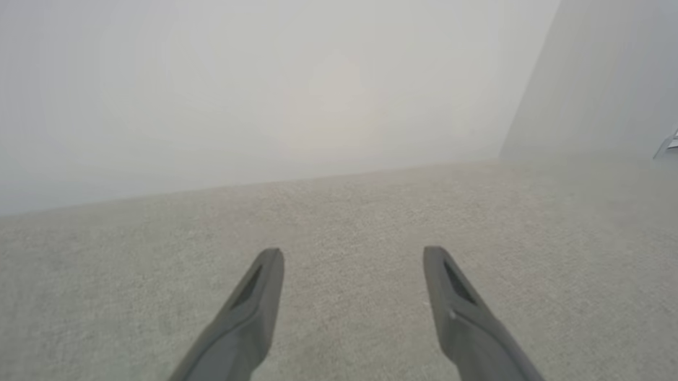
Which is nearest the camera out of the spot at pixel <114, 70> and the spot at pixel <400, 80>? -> spot at pixel <114, 70>
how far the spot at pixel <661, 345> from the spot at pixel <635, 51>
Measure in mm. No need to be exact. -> 865
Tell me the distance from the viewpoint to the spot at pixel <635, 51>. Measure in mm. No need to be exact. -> 770
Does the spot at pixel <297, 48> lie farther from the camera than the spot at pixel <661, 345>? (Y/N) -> Y
